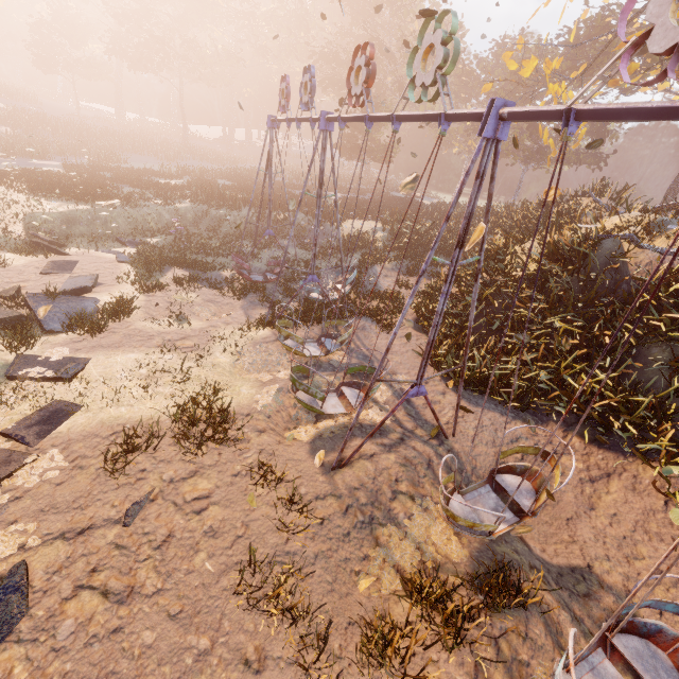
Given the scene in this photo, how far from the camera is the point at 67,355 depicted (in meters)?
8.68

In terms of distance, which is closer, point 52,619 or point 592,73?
point 52,619

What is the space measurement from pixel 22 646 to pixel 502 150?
53.5m

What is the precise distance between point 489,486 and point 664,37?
21.7ft

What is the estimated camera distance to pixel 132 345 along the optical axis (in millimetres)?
9438

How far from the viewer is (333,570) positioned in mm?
5344

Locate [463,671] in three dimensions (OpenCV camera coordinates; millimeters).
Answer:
(1560, 4185, 4285)

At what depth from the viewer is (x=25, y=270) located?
12773mm

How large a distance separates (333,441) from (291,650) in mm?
3744

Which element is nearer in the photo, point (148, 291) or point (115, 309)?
point (115, 309)

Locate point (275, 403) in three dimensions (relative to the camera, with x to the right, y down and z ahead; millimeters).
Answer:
(-1567, 1567, 8289)

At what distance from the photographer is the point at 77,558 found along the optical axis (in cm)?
480

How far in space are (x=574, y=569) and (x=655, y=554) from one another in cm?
165

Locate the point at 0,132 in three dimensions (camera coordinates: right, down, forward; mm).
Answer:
(-35039, -21440, 35094)

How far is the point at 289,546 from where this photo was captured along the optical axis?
17.4 feet

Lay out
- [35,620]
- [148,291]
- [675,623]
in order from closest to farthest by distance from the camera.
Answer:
[35,620] < [675,623] < [148,291]

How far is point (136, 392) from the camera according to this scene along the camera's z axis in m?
7.86

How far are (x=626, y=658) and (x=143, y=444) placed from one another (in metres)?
8.13

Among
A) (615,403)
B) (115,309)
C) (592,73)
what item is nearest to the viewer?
(615,403)

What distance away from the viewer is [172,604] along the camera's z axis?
4484mm

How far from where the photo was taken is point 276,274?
50.2ft

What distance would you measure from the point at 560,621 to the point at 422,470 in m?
2.94

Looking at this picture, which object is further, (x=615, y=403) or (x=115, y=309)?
(x=115, y=309)
